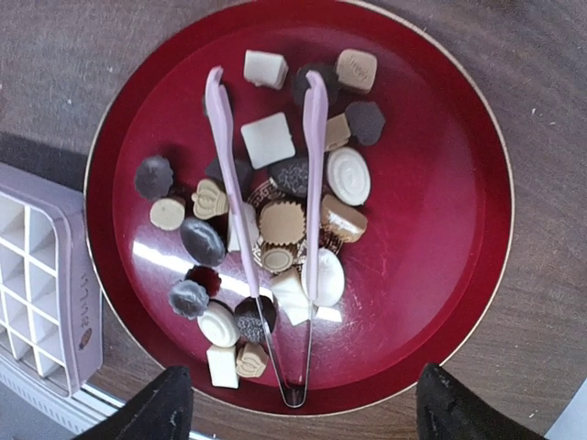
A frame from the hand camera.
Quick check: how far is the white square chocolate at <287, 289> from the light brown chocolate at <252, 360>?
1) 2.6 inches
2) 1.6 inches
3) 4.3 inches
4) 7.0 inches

1) 2.6 inches

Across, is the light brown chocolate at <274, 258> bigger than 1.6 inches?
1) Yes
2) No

2) No

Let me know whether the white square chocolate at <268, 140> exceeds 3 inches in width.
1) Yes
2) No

2) No

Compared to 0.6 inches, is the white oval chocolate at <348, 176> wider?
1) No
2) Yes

2) Yes

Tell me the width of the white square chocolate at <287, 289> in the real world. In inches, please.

0.7 inches

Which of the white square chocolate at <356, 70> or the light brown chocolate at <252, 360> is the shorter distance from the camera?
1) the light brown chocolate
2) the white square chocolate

2) the white square chocolate

